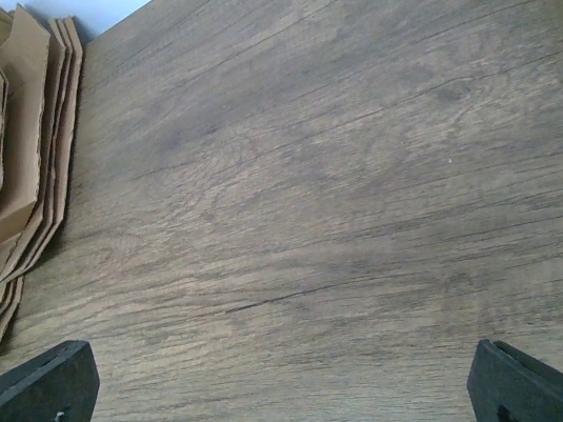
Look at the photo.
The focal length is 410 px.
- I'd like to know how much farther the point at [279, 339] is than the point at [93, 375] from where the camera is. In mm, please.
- ~150 millimeters.
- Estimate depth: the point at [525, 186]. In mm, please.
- ~211 millimeters.
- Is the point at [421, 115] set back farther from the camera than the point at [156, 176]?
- No.
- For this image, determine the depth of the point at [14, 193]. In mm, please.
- ~416 millimeters.
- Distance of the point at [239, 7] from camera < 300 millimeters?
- No.
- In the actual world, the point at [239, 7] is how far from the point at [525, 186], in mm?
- ~312 millimeters.
